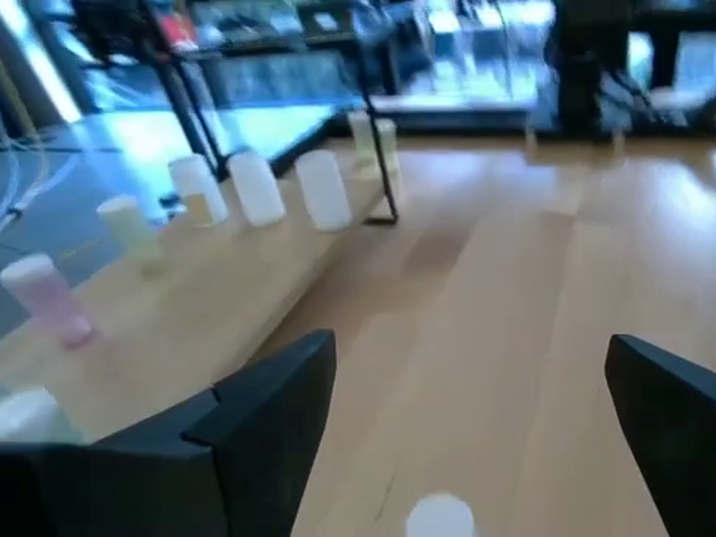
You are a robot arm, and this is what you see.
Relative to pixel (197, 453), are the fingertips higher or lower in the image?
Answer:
higher
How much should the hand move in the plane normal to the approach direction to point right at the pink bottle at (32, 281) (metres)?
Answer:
left: 0.260 m, down: 0.052 m
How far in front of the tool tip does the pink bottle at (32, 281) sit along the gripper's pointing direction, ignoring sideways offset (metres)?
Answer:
0.182 m
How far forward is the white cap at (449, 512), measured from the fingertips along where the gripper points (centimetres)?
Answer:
5.0 cm
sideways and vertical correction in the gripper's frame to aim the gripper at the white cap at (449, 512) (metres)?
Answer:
left: 0.002 m, down: 0.099 m
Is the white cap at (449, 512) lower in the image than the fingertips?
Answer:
yes
